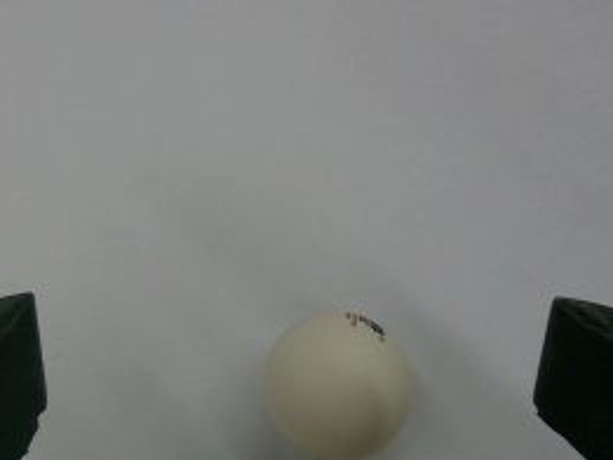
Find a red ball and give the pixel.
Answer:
I can't tell, because I don't see any red ball.
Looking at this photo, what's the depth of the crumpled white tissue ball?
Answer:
I can't answer that: there isn't a crumpled white tissue ball in the photo.
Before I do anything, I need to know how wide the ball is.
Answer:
1.5 inches or so.
